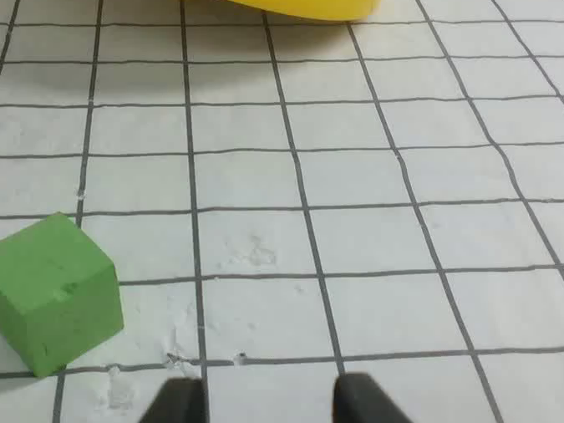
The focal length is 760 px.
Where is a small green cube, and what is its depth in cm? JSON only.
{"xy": [49, 301], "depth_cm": 23.6}
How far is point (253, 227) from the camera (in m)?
0.312
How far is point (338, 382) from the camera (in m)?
0.111
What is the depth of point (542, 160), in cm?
34.7
